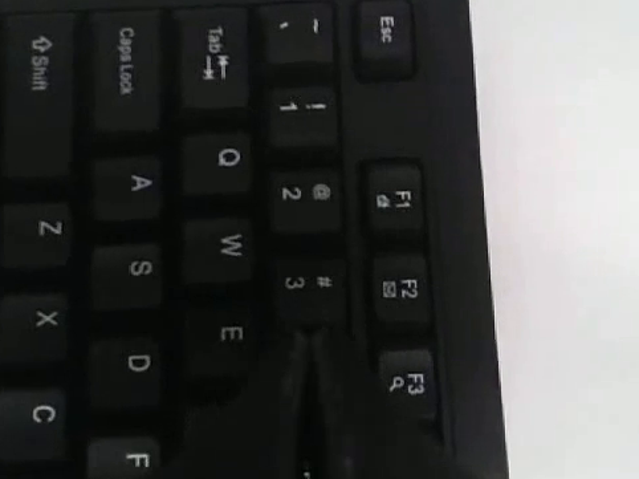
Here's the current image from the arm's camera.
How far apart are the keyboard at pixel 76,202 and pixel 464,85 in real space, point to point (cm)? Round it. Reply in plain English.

Just about 9 centimetres.

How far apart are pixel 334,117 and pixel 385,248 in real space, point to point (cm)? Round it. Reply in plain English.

Just about 3 centimetres.

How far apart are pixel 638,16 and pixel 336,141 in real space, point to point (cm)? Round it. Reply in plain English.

Just about 9 centimetres.

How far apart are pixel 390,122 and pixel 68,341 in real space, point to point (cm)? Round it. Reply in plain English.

Just about 8 centimetres.

